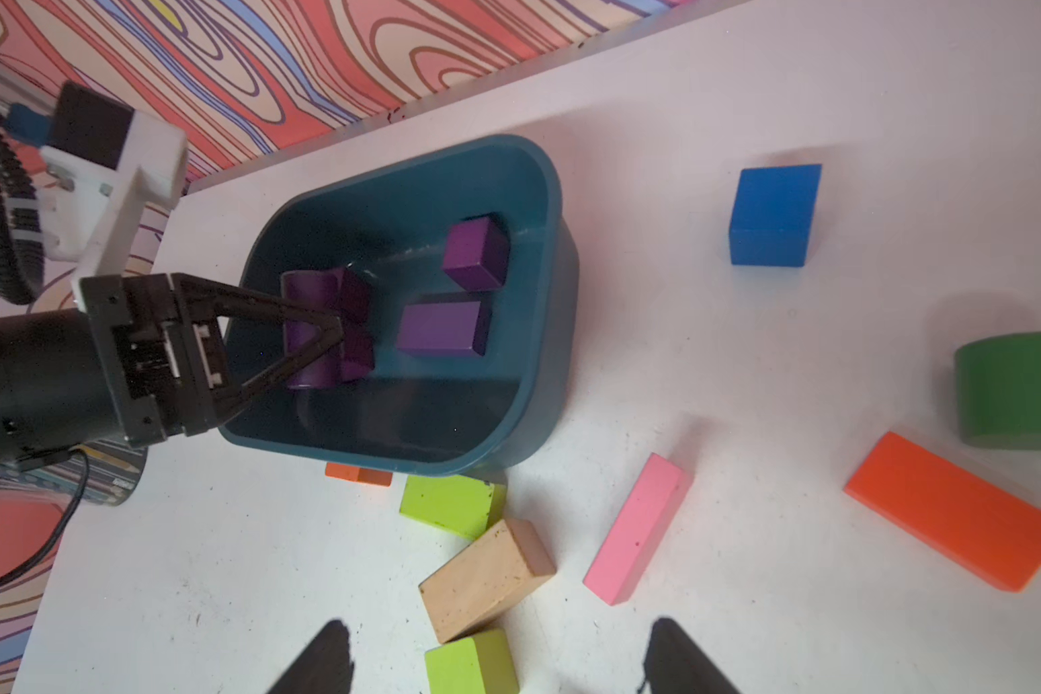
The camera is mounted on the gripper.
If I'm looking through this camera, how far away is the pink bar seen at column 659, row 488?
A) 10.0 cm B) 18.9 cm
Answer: B
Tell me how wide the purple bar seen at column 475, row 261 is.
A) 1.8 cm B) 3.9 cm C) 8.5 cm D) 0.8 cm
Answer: B
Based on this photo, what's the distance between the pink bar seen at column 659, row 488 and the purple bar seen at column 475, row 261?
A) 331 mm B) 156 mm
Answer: B
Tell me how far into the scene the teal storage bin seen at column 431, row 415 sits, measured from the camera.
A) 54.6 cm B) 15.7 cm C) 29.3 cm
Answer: C
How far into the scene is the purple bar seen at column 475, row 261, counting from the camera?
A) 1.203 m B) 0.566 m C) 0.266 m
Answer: C
